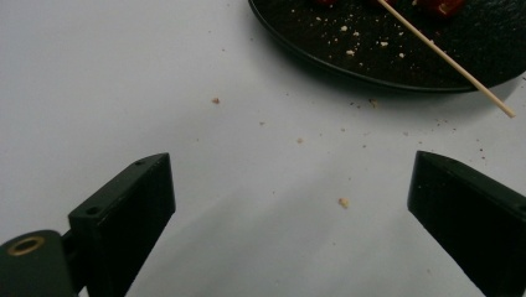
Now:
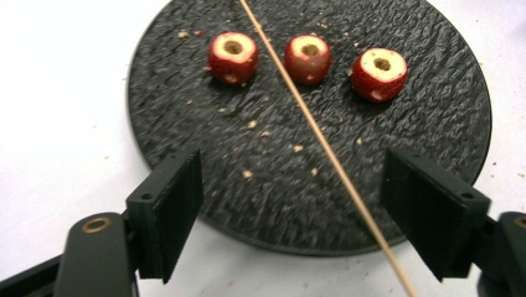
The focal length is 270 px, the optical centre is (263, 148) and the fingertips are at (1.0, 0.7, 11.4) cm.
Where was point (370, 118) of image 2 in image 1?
[435, 30]
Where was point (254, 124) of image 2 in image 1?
[346, 28]
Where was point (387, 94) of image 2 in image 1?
[452, 8]
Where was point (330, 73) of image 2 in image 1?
[398, 3]
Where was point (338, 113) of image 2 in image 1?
[409, 26]
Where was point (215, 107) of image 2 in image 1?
[312, 15]
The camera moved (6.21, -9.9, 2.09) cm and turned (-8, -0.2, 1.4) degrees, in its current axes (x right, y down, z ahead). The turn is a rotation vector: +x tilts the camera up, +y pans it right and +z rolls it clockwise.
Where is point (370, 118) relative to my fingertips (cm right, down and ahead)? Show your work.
Same point in image 1: (435, 30)
Lens distortion: small
Corrected for the turn = (435, 30) rotated by (8, 0.2, -1.4) degrees = (446, -23)
Shift in y = -23 - 118 = -141 px
Pixels from centre = -23 - 148 = -171 px
Depth = (focal length * move down - pixels from centre * move ahead) / shift = (270 * (-9.9) - (-171) * 2.09) / (-141) = (-2673 - (-357.39)) / (-141) = -2315.61 / (-141) = 16.4 cm
Right of the camera = (x - centre x) * depth / focal length = (370 - 263) * 16.4 / 270 = 6.5 cm
Down from the camera = (y - centre y) * depth / focal length = (118 - 148) * 16.4 / 270 = -1.8 cm
Offset = (right, down, depth) - fingertips = (6.5, -1.8, 16.4) - (1.0, 0.7, 11.4) = (5.5, -2.5, 5.0) cm
If I closed now, would that point be between the fingertips? no
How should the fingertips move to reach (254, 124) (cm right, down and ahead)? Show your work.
Same point in image 1: (346, 28)
Lens distortion: small
Corrected for the turn = (346, 28) rotated by (8, 0.2, -1.4) degrees = (350, -23)
Shift in y = -23 - 124 = -147 px
Pixels from centre = -23 - 148 = -171 px
Depth = (focal length * move down - pixels from centre * move ahead) / shift = (270 * (-9.9) - (-171) * 2.09) / (-147) = (-2673 - (-357.39)) / (-147) = -2315.61 / (-147) = 15.8 cm
Right of the camera = (x - centre x) * depth / focal length = (254 - 263) * 15.8 / 270 = -0.5 cm
Down from the camera = (y - centre y) * depth / focal length = (124 - 148) * 15.8 / 270 = -1.4 cm
Offset = (right, down, depth) - fingertips = (-0.5, -1.4, 15.8) - (1.0, 0.7, 11.4) = (-1.5, -2.1, 4.4) cm
If I closed now, would that point be between the fingertips? no
